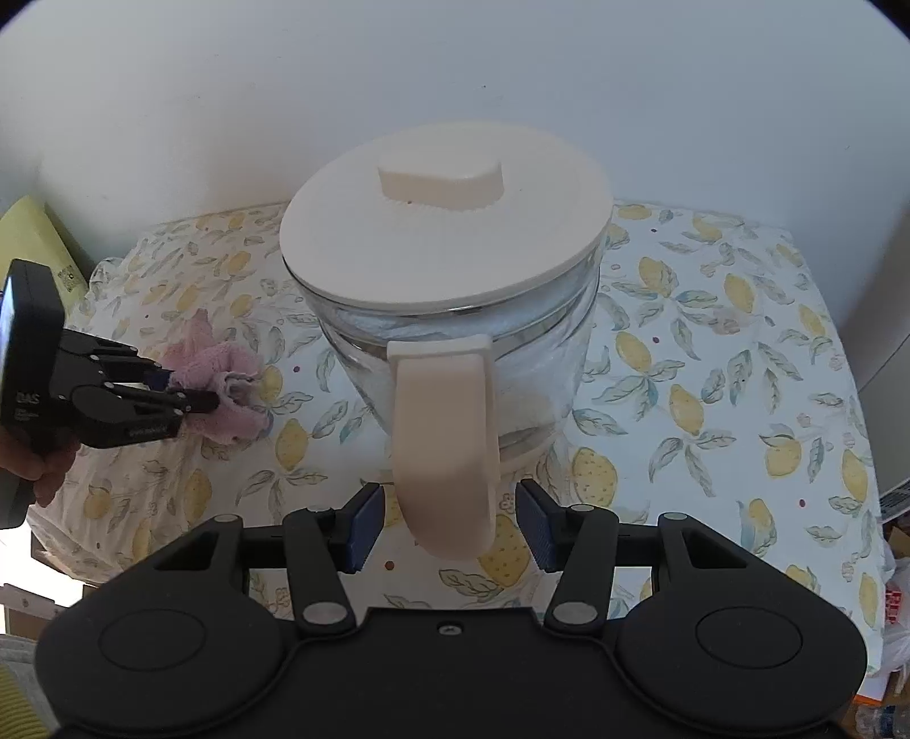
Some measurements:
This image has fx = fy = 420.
Would the cloth at (203,362) appear on the right or left if this photo were shown mirrored?

right

If a horizontal line swept down the image from its top edge, which would it touch first, the cream handle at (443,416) or the jug?

the jug

